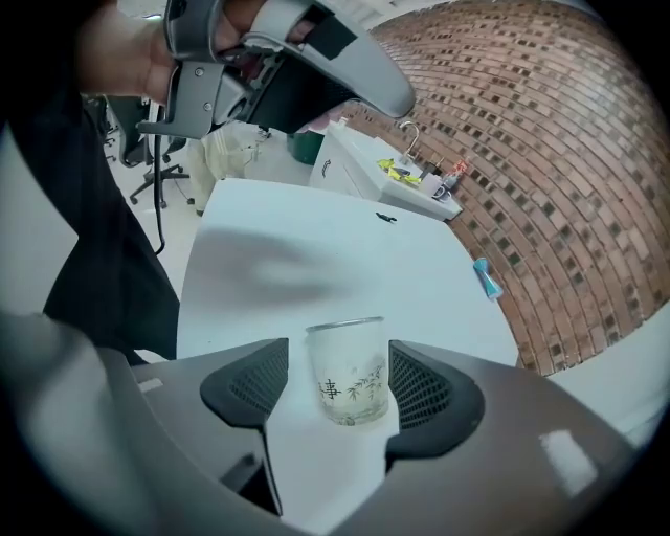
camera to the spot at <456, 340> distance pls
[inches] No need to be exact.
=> 9 inches
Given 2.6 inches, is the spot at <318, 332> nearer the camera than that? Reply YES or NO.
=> NO
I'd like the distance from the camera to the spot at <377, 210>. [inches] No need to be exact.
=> 15 inches
